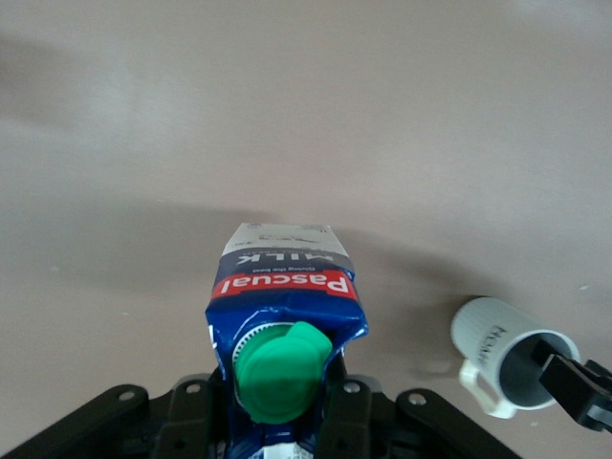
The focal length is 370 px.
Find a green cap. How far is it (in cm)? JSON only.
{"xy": [279, 362], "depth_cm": 12.2}
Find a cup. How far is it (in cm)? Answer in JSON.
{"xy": [495, 338], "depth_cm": 35.3}
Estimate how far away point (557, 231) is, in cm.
42.3
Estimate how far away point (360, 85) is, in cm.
37.9
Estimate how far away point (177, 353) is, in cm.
41.8
